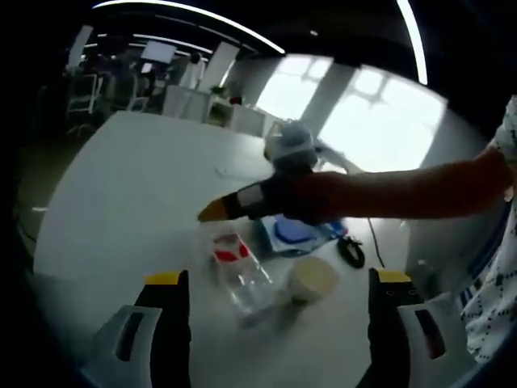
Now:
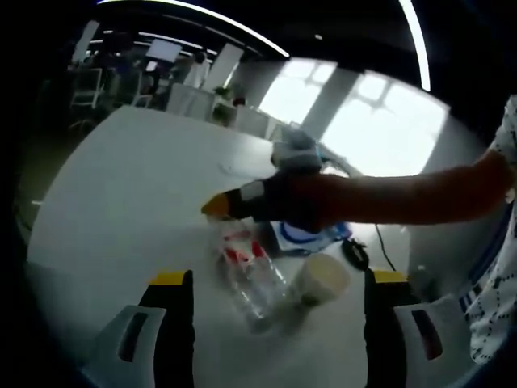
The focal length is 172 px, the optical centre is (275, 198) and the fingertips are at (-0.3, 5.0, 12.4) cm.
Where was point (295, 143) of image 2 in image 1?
[289, 139]
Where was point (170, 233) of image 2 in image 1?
[167, 237]
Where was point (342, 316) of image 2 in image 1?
[334, 315]
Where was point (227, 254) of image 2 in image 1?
[216, 255]
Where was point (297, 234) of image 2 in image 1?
[291, 234]
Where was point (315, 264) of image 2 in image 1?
[301, 267]
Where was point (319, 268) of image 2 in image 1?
[305, 271]
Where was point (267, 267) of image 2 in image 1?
[254, 267]
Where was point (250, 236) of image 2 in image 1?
[238, 239]
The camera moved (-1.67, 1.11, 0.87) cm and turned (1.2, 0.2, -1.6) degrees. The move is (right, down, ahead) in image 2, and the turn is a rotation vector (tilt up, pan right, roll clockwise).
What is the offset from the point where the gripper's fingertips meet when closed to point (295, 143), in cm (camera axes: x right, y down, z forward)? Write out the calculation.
Same point in image 1: (289, 139)
Lens distortion: small
Without the rotation = (289, 139) rotated by (-1.2, -0.2, 1.6) degrees = (290, 143)
Parallax in x = 290 - 295 = -5 px, too small to triangulate
Depth ≈ 24.2 cm
Right of the camera ≈ 3.0 cm
Down from the camera ≈ -8.1 cm
Offset = (right, down, depth) - fingertips = (3.0, -8.1, 24.2) - (-0.3, 5.0, 12.4) = (3.3, -13.1, 11.8) cm
Between the fingers? no
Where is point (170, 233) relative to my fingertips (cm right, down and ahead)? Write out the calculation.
Same point in image 1: (167, 237)
Lens distortion: too large to triangulate
Depth ≈ 21.7 cm
Right of the camera ≈ -15.4 cm
Down from the camera ≈ 5.1 cm
Offset = (right, down, depth) - fingertips = (-15.4, 5.1, 21.7) - (-0.3, 5.0, 12.4) = (-15.1, 0.1, 9.3) cm
Between the fingers? no
